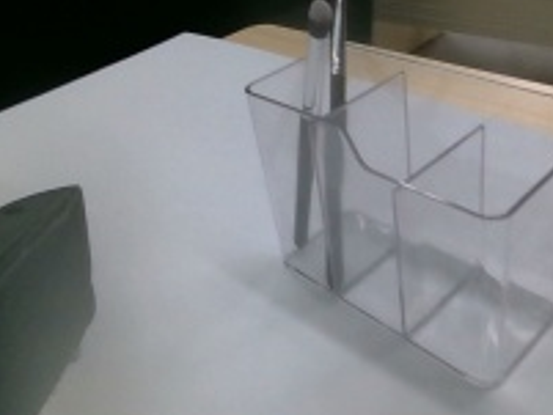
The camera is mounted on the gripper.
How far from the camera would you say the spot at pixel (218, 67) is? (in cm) Approximately 55.2 cm.
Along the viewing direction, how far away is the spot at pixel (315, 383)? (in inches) Approximately 9.9 in.
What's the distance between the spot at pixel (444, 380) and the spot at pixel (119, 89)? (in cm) Approximately 41.0 cm.
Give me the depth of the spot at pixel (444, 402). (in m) Approximately 0.234 m.
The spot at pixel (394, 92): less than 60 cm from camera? Yes.
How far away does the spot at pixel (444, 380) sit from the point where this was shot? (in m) Approximately 0.242 m.
